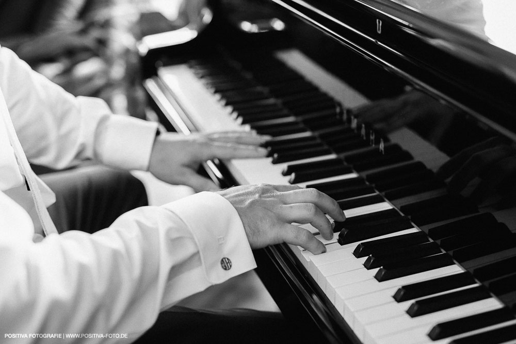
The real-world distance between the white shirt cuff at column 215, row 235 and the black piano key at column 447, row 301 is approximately 0.247m.
